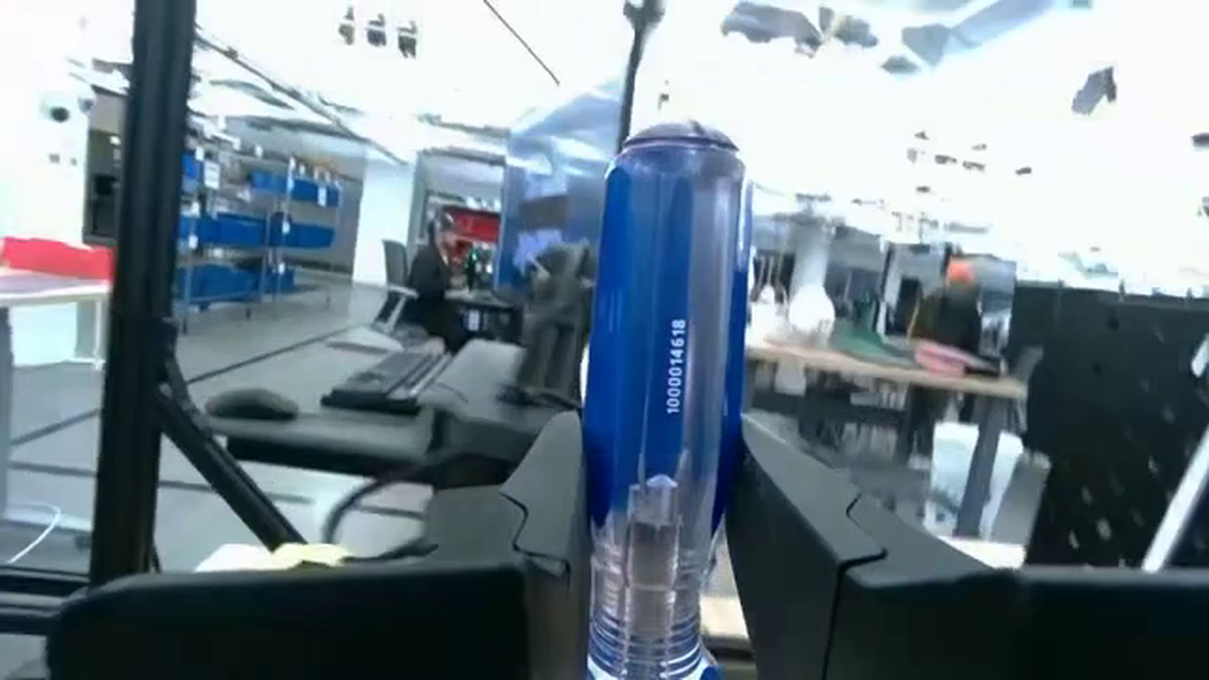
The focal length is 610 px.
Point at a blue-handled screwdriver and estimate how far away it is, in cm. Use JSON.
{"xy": [660, 359], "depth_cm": 8.4}
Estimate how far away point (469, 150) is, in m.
4.864
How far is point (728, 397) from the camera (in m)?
0.087
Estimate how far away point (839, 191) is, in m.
4.063
